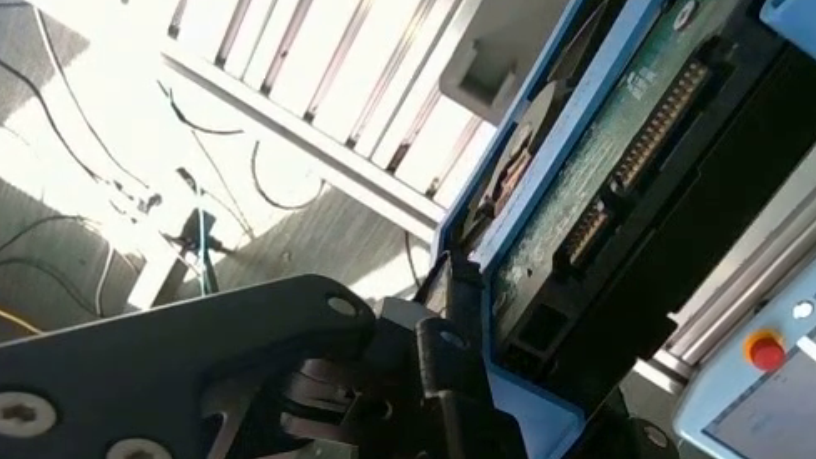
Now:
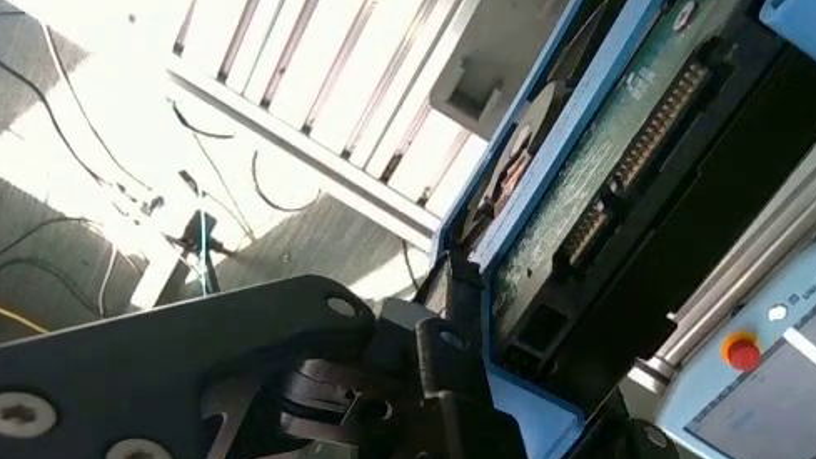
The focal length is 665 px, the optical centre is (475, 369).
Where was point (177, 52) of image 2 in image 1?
[172, 34]
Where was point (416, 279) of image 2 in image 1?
[418, 278]
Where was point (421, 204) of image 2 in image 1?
[429, 196]
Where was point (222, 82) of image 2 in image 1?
[220, 67]
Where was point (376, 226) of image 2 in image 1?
[380, 220]
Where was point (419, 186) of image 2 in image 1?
[427, 177]
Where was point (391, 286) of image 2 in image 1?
[393, 285]
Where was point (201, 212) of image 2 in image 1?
[199, 210]
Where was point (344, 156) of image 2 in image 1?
[349, 145]
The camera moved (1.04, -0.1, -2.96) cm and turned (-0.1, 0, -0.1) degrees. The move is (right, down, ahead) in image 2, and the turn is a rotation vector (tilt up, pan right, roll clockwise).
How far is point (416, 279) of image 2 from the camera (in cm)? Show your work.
Match in image 1: (418, 278)
Lens distortion: small
With the camera's turn undone = (418, 278) rotated by (0.1, 0, 0.1) degrees = (418, 277)
Shift in x = 418 − 416 = 2 px, too small to triangulate
Depth by eye ≈ 159.2 cm
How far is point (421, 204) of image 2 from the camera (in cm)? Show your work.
Match in image 1: (429, 196)
Lens distortion: small
With the camera's turn undone = (429, 196) rotated by (0.1, 0, 0.1) degrees = (429, 195)
Shift in y = 195 − 204 = -9 px, too small to triangulate
Depth by eye ≈ 62.2 cm
